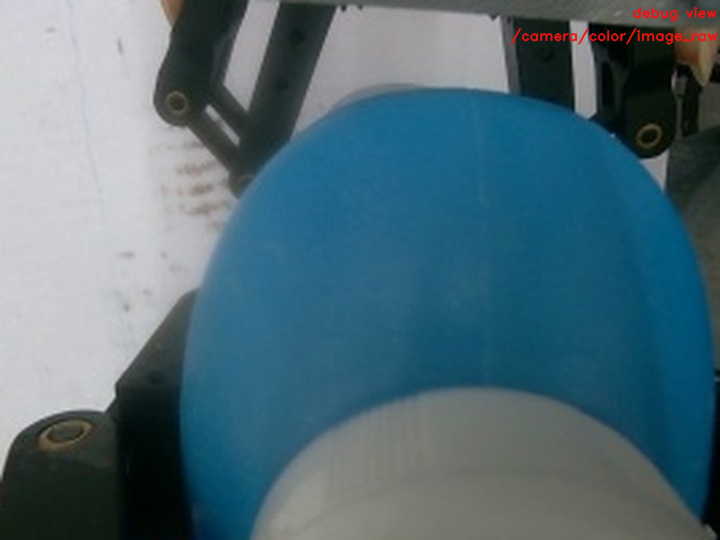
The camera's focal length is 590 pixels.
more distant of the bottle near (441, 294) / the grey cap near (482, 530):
bottle
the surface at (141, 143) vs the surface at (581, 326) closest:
surface at (581, 326)
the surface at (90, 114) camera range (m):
0.312
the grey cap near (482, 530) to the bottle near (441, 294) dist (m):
0.032
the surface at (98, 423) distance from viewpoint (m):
0.081
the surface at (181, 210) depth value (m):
0.321
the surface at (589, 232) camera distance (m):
0.078
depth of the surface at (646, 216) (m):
0.080
